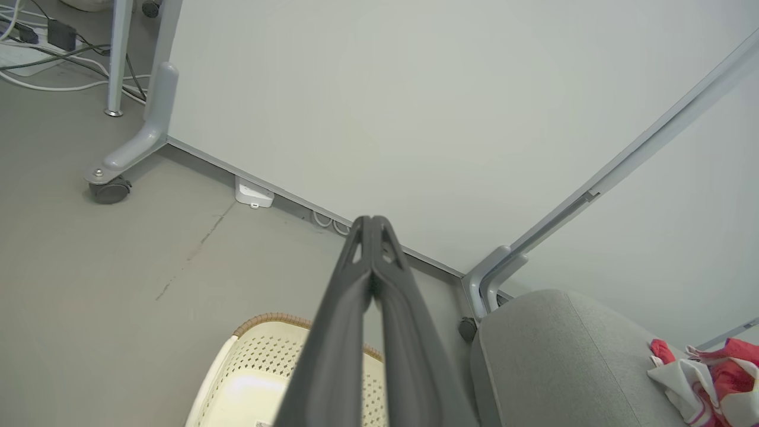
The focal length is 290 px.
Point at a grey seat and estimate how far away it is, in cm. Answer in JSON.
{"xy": [562, 363], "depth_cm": 50.2}
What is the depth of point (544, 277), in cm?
94.6
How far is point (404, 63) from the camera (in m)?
0.575
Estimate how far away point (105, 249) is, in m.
0.495
